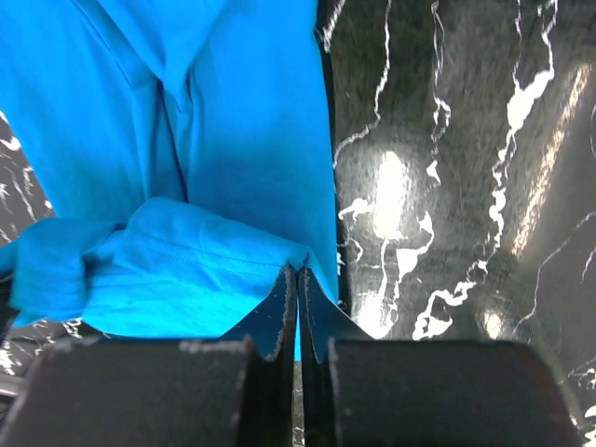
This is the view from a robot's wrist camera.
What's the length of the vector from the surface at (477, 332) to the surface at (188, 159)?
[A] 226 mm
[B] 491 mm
[A] 226 mm
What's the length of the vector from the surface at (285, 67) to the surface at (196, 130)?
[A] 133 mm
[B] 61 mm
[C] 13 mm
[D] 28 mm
[B] 61 mm
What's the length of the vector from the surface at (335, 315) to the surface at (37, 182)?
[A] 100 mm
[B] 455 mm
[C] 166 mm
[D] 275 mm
[D] 275 mm
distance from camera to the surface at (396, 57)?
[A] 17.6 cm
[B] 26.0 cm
[A] 17.6 cm
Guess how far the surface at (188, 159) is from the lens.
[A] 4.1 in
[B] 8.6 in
[B] 8.6 in
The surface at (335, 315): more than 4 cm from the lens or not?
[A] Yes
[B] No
[A] Yes
